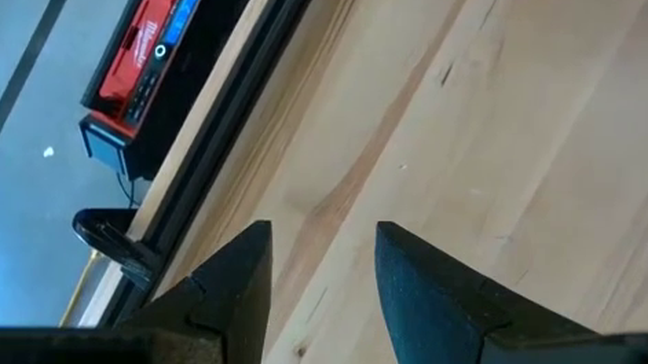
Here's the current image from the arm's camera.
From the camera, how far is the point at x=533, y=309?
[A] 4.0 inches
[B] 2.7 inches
B

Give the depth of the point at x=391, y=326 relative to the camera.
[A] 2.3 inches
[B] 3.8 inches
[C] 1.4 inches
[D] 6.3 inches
B

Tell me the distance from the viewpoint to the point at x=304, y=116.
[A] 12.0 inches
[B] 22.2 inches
A

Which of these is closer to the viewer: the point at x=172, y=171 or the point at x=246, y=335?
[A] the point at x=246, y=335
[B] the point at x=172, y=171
A

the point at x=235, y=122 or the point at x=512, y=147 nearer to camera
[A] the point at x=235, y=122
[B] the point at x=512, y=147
B

